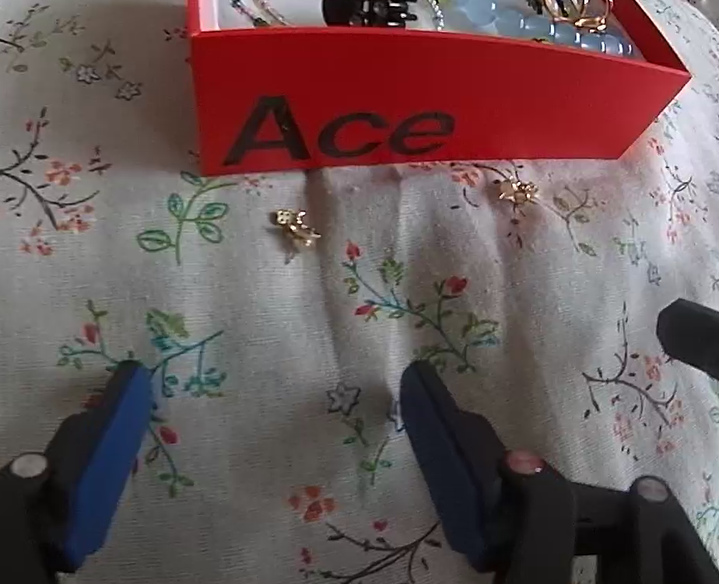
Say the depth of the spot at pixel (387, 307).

approx. 14.0 cm

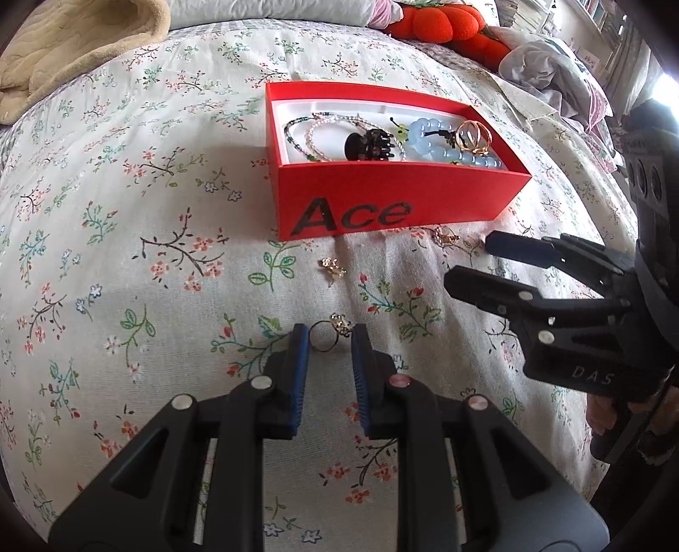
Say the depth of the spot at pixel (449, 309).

approx. 13.8 cm

